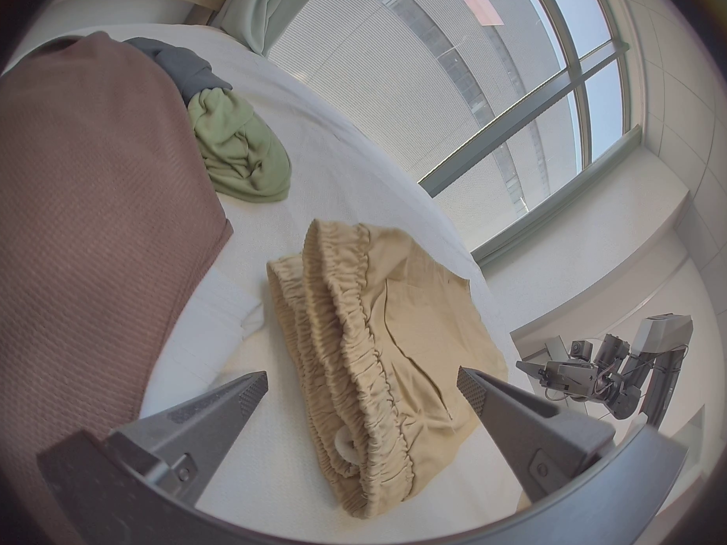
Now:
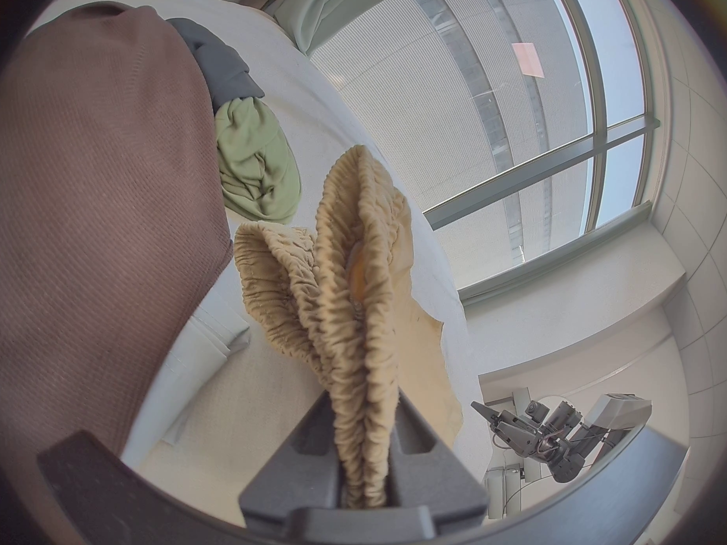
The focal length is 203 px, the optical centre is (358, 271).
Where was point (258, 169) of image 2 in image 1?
[241, 147]
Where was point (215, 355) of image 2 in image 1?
[228, 337]
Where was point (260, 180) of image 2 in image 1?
[246, 158]
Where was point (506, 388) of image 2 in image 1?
[539, 340]
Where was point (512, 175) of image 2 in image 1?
[495, 127]
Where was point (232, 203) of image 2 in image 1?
[221, 185]
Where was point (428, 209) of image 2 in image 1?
[422, 179]
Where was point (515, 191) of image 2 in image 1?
[502, 142]
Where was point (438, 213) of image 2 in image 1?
[432, 181]
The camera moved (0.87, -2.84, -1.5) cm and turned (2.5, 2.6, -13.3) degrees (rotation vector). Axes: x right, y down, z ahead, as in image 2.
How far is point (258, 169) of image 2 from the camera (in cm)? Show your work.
In image 1: (241, 147)
Lens distortion: too large to triangulate
Estimated depth ≈ 15.2 cm
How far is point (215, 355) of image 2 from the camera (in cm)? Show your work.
In image 1: (228, 337)
Lens distortion: too large to triangulate
Estimated depth ≈ 9.6 cm
